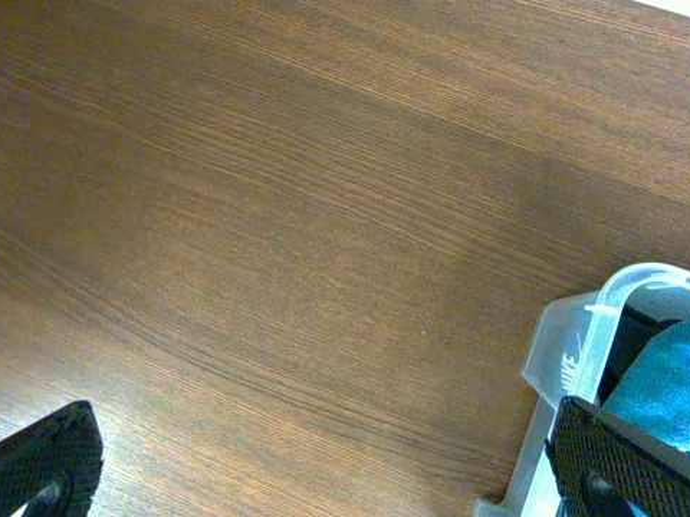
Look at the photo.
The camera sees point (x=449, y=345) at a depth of 38.2 cm.
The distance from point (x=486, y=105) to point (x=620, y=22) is 13.2 cm.
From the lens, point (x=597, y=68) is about 39.4 cm away.
